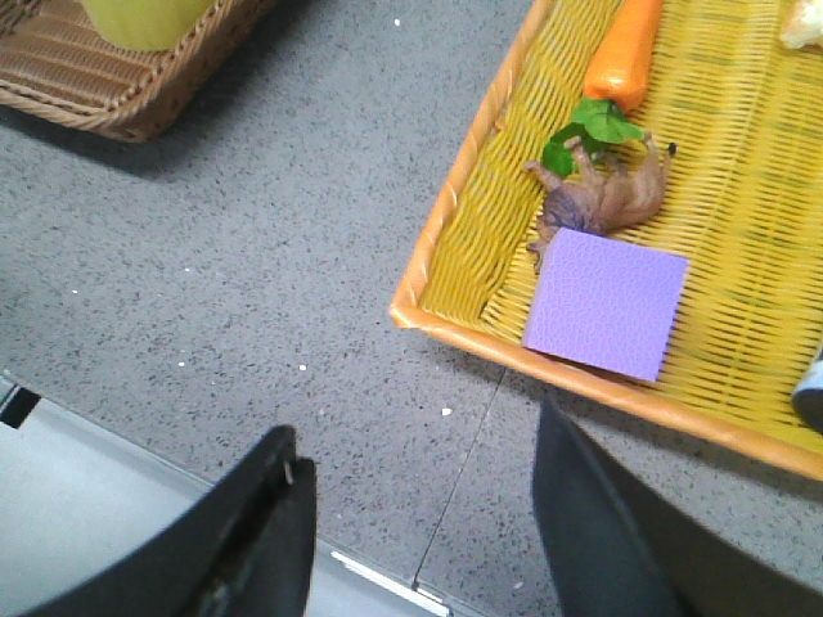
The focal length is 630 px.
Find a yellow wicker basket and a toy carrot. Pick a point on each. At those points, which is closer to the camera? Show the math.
Yellow wicker basket: at (452, 289), depth ≈ 34.1 cm
Toy carrot: at (624, 52), depth ≈ 41.4 cm
Compare the depths: 34.1 < 41.4
Closer: yellow wicker basket
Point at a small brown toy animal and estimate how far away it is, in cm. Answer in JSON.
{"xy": [606, 201], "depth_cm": 36.5}
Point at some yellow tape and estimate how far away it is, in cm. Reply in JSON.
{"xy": [142, 19], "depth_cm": 46.7}
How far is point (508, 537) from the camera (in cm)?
31.8
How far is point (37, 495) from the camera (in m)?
1.229
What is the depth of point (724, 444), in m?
0.271
